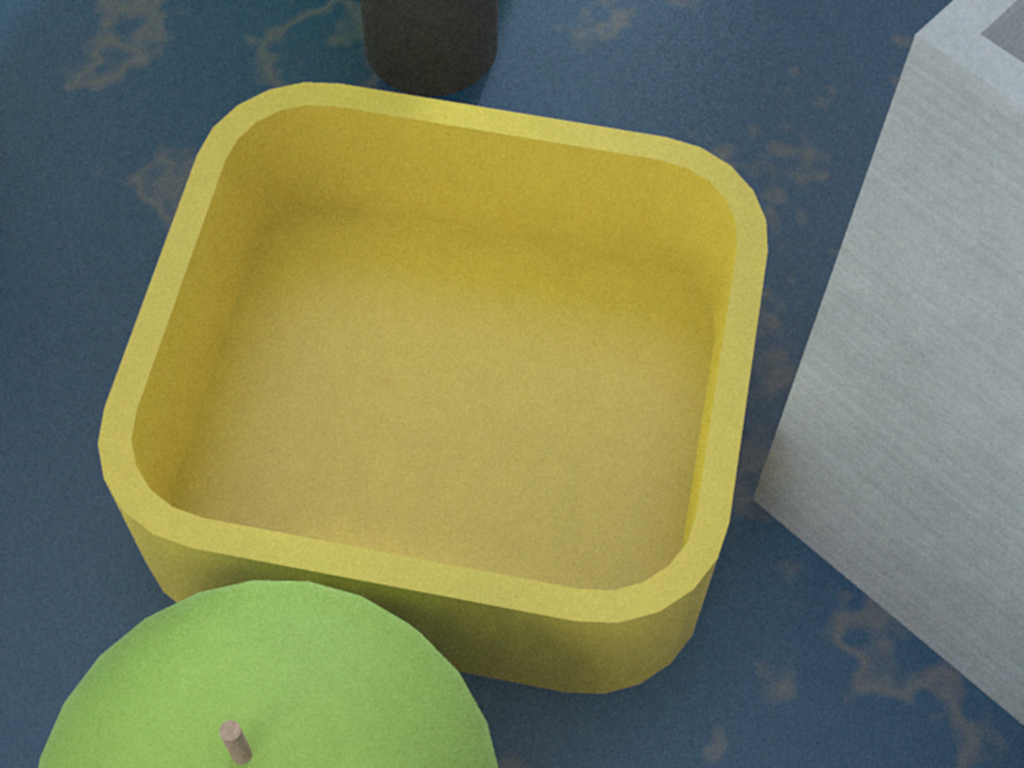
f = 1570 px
the camera and the tray at (447, 376) more than 60 centimetres apart? (yes/no)

No

the camera and the surface at (1016, 526) more than 10 centimetres apart? (yes/no)

Yes

the camera and the surface at (698, 240) more than 20 centimetres apart? (yes/no)

Yes

the camera and the surface at (621, 556) more than 11 centimetres apart? (yes/no)

Yes

